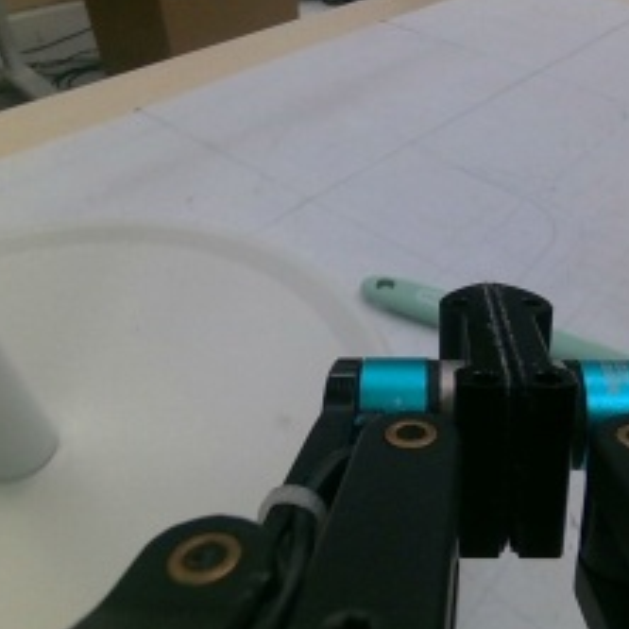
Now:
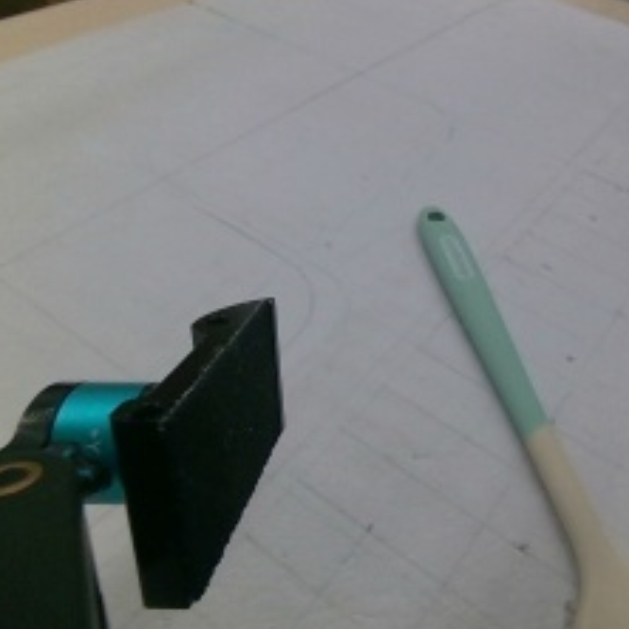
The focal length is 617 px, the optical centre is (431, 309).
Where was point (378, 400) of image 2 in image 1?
[624, 288]
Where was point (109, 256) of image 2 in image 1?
[392, 191]
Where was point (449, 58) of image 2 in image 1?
[604, 62]
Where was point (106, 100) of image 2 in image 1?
[348, 90]
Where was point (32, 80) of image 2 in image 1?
[288, 76]
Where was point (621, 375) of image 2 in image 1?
out of view
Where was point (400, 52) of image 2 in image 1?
[564, 57]
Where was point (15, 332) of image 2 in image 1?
[345, 236]
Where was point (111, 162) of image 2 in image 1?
[369, 131]
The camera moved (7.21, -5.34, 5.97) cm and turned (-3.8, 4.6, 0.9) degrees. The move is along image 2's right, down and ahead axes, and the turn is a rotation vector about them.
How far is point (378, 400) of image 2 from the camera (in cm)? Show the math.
In image 1: (624, 288)
Lens distortion: small
Without the rotation = (624, 288) rotated by (3.8, -4.6, -0.9) degrees = (571, 245)
Parallax in x = 571 - 378 = 193 px
Pixels from centre = 571 - 431 = 140 px
Depth = (focal length * move right - pixels from centre * move ahead) / parallax = (617 * 7.21 - 140 * 5.97) / 193 = (4448.57 - 835.8) / 193 = 3612.77 / 193 = 18.7 cm
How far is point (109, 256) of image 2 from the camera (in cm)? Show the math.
In image 1: (392, 191)
Lens distortion: small
Without the rotation = (392, 191) rotated by (3.8, -4.6, -0.9) degrees = (339, 148)
Parallax in x = 339 - 109 = 230 px
Pixels from centre = 339 - 431 = -92 px
Depth = (focal length * move right - pixels from centre * move ahead) / parallax = (617 * 7.21 - (-92) * 5.97) / 230 = (4448.57 - (-549.24)) / 230 = 4997.81 / 230 = 21.7 cm
